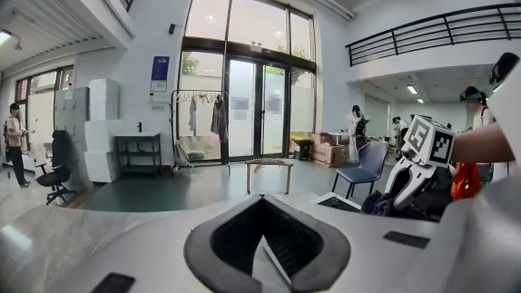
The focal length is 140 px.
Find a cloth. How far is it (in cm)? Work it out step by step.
Pixel: (218, 119)
Opposite edges: (219, 95), (219, 137)
Span in pixels = 137 - 95 = 42 px
Actual span ≈ 71.9 cm
Distance from the camera = focal length × actual span / span in pixels = 140 × 71.9 / 42 = 239.7 cm
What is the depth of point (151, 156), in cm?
181.6
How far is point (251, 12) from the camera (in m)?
2.714
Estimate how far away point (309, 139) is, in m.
3.254
